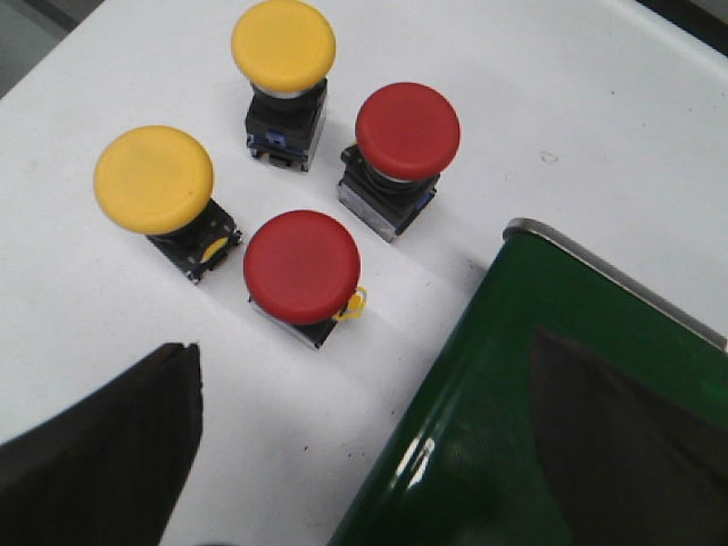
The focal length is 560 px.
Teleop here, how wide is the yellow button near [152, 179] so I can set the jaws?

3.7 centimetres

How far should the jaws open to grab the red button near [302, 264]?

3.8 centimetres

